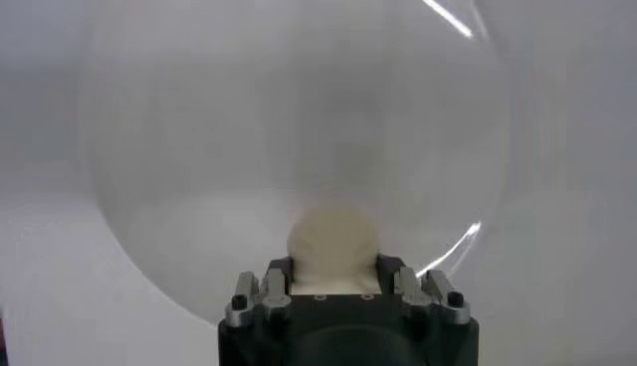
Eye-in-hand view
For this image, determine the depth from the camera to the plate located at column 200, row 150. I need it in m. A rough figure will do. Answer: 0.24 m.
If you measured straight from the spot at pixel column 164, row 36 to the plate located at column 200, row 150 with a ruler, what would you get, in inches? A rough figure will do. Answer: 3 in.
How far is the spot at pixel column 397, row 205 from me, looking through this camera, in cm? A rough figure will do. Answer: 27 cm.
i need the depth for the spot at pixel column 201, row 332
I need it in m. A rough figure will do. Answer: 0.26 m.
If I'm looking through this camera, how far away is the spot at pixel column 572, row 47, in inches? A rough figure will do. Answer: 11 in.
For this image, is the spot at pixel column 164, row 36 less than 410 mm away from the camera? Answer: Yes.
